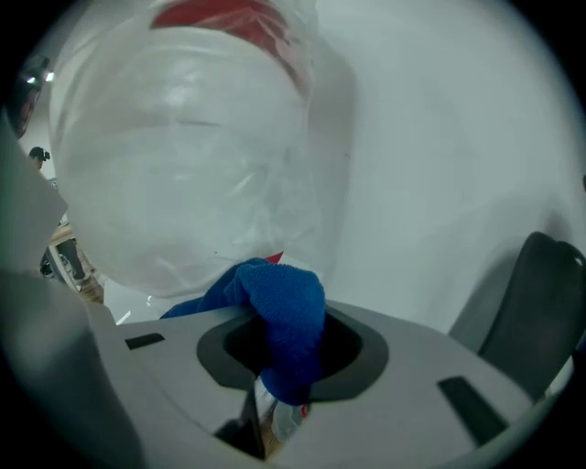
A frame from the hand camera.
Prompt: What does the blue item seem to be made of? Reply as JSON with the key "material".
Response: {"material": "fabric"}

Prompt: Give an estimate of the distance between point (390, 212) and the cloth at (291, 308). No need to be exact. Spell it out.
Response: seven inches

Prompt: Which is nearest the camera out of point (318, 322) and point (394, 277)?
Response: point (318, 322)

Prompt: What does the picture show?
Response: A gripper camera view shows a fuzzy blue cloth held in front of a large white object in clear plastic wrap, with a dark chair-like shape to the right.

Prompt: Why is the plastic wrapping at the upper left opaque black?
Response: It isn't; it's clear.

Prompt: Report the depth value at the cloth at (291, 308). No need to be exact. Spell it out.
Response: three inches

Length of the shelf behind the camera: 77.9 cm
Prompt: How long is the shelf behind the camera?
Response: 77.9 cm

